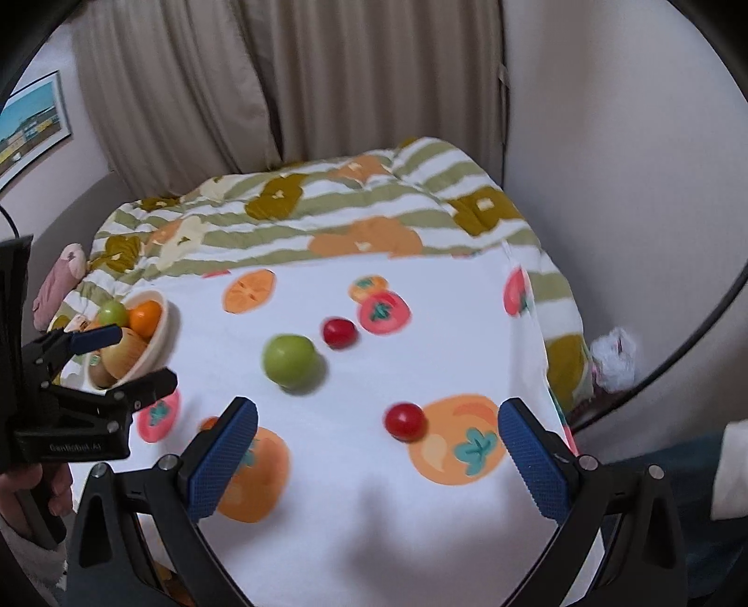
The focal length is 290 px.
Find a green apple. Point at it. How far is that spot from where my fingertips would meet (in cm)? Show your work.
Where the fingertips would meet: pixel (377, 398), depth ≈ 12.9 cm
Green apple: pixel (289, 357), depth ≈ 24.3 cm
Ahead = object depth - fingertip depth = 24.3 - 12.9 = 11.4 cm
Right of the fingertips ≈ -7.6 cm
Down from the fingertips ≈ -0.3 cm
Straight-line distance = √(ahead² + right² + down²) = √(11.4² + (-7.6)² + (-0.3)²) = 13.7 cm
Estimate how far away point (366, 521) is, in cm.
18.5
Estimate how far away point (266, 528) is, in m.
0.182
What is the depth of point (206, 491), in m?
0.064
